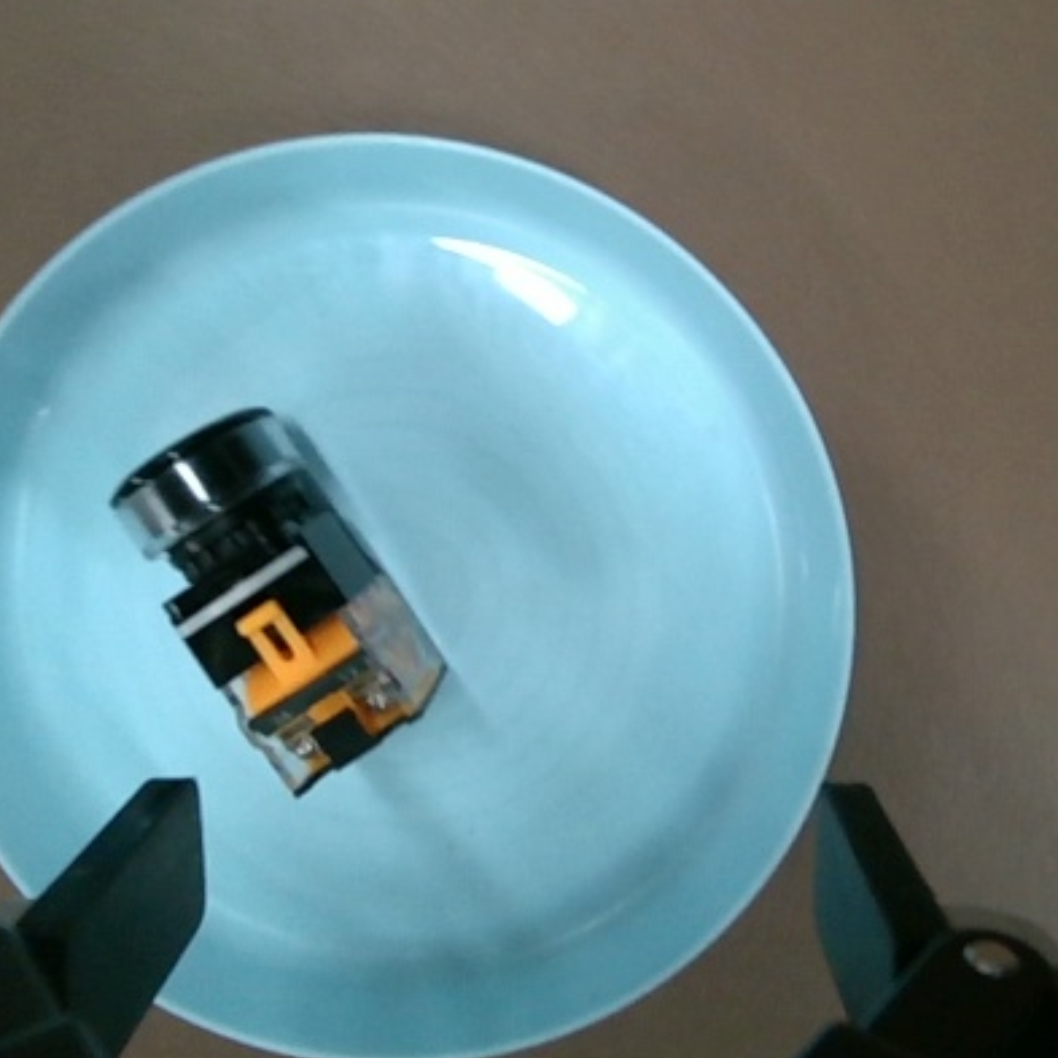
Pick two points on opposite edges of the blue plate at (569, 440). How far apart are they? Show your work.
True size ~ 18.6 cm
Opposite edges: (22, 295), (750, 898)
Apparent size = sqrt((750 - 22)**2 + (898 - 295)**2) = 945 px
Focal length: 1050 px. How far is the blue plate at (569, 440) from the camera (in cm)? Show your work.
Distance = focal length * true size / apparent size = 1050 * 18.6 / 945 = 20.7 cm
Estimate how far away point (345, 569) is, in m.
0.197
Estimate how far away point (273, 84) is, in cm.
21.5
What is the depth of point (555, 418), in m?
0.215
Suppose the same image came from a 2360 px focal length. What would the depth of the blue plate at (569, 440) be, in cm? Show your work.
Distance = focal length * true size / apparent size = 2360 * 18.6 / 945 = 46.5 cm
